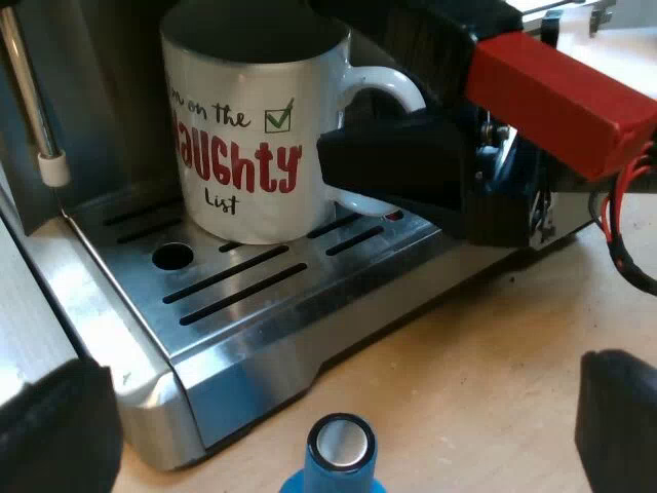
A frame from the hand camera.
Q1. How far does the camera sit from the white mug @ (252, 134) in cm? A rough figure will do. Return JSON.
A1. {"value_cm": 26}

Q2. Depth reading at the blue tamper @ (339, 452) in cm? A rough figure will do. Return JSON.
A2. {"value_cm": 21}

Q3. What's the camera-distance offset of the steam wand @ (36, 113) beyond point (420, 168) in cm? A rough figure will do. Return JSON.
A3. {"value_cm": 4}

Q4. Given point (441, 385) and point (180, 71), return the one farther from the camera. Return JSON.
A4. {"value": "point (441, 385)"}

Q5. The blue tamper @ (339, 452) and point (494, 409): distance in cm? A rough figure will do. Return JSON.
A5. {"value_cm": 13}

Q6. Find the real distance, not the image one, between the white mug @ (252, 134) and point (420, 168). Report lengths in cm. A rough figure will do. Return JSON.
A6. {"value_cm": 8}

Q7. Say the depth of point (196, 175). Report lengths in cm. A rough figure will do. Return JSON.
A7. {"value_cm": 28}

